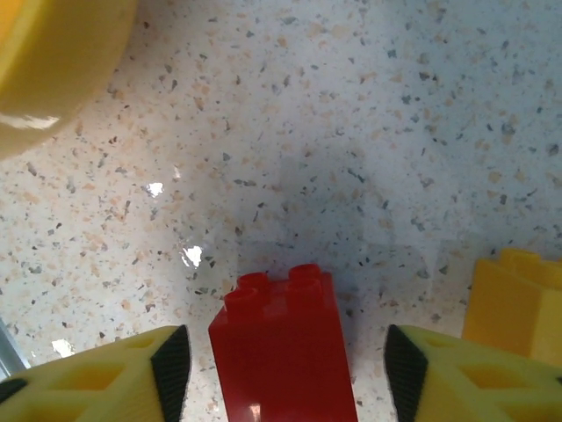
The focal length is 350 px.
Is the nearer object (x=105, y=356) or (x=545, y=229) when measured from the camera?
(x=105, y=356)

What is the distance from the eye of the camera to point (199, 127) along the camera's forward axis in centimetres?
10.9

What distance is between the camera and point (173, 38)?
107 mm

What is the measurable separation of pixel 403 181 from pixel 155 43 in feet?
0.291

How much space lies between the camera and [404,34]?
0.329 feet

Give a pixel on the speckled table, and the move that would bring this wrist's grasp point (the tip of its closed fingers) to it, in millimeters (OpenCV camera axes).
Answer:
(351, 133), offset (20, -59, 12)

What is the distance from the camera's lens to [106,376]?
0.071 meters

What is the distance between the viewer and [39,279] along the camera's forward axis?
0.397ft

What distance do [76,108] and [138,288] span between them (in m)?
0.062

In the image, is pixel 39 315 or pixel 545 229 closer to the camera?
pixel 545 229

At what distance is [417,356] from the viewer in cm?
7.3

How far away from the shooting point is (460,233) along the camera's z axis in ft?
0.343

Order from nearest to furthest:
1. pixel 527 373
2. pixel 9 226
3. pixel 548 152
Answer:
pixel 527 373
pixel 548 152
pixel 9 226

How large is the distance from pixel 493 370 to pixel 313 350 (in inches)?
1.47

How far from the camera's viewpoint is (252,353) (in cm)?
8.2

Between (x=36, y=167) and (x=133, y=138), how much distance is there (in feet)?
0.121

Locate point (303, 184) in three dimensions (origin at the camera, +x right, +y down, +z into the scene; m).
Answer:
(0.007, -0.009, 0.108)

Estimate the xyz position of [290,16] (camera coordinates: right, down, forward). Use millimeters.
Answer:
(2, -60, 103)
